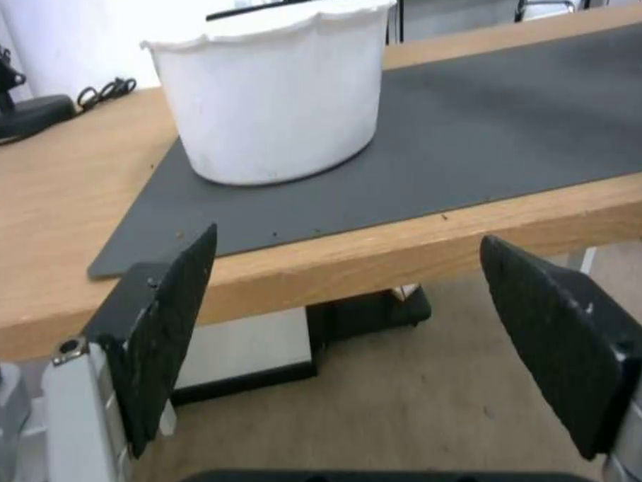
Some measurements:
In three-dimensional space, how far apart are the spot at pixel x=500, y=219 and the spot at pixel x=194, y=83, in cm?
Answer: About 21.8 centimetres apart.
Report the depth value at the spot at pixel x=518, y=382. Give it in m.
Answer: Depth: 1.044 metres.
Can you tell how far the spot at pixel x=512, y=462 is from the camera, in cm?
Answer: Close to 88.6 centimetres.
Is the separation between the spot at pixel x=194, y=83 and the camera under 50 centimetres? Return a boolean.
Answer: true
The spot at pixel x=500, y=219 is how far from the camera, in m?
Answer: Approximately 0.213 metres.
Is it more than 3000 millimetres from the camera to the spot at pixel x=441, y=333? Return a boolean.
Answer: false
